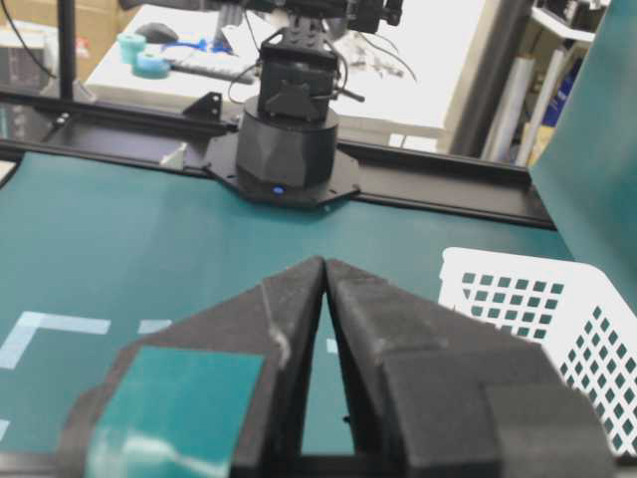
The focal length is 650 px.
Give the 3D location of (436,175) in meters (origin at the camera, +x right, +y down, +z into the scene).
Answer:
(0.177, -0.105, 0.939)

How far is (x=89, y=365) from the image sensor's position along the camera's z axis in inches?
20.07

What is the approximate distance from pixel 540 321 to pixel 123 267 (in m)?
0.398

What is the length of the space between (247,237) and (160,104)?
59.3 centimetres

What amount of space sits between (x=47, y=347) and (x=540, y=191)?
0.692 meters

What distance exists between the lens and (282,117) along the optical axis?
765 mm

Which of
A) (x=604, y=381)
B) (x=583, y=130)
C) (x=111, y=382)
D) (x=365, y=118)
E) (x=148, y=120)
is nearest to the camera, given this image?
(x=111, y=382)

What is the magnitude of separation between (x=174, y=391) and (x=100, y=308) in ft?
1.707

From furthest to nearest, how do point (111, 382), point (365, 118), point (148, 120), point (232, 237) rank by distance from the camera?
point (365, 118) > point (148, 120) > point (232, 237) > point (111, 382)

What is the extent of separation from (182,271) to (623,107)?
1.705 ft

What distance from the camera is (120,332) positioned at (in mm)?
550

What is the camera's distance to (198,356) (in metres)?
0.092

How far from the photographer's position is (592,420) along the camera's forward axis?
77 mm

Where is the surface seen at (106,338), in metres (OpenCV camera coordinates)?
(-0.174, 0.075, 0.540)

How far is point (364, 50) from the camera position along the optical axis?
5.081 ft

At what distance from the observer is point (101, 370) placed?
8.3cm

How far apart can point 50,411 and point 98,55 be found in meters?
2.069

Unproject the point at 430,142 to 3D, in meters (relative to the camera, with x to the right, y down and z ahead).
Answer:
(0.234, -0.213, 1.309)

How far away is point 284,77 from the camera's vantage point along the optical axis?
2.403ft

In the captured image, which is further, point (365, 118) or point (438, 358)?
point (365, 118)

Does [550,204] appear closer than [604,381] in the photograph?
No

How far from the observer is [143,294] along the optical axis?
23.50 inches

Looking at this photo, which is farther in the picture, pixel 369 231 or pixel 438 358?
pixel 369 231
